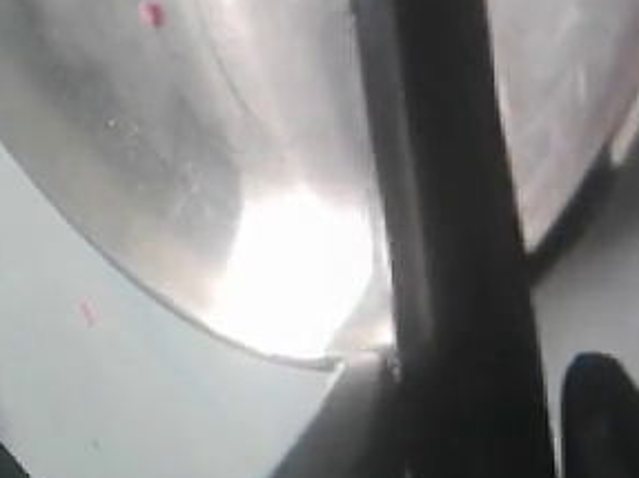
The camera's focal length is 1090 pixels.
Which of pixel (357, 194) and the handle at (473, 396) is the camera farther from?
pixel (357, 194)
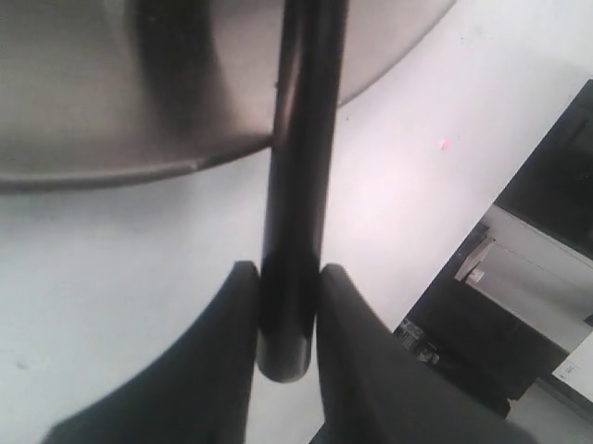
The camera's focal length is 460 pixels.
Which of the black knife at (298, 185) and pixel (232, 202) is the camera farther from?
pixel (232, 202)
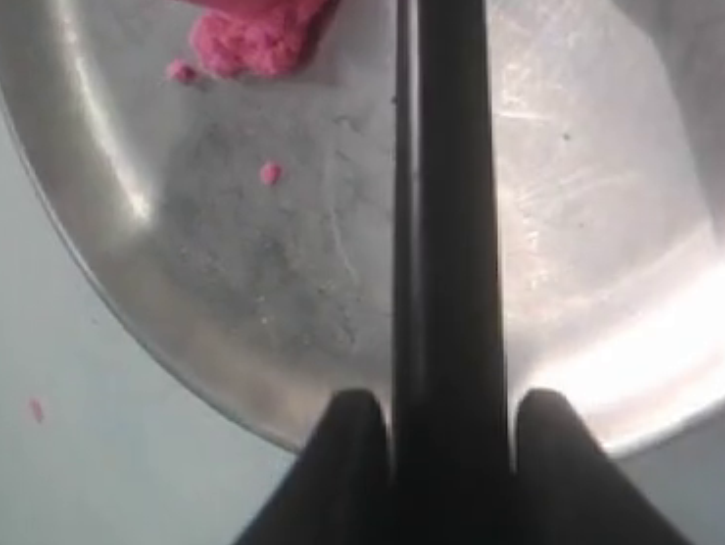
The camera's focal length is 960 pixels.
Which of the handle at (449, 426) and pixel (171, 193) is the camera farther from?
pixel (171, 193)
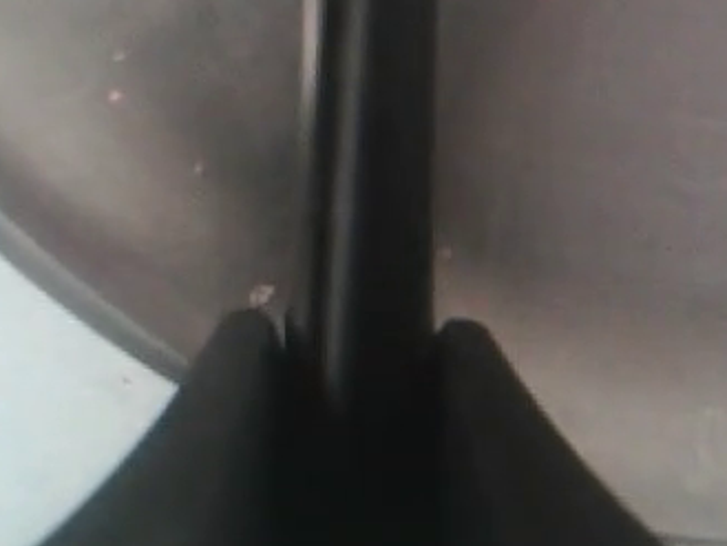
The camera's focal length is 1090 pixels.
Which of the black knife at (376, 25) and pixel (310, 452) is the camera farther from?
black knife at (376, 25)
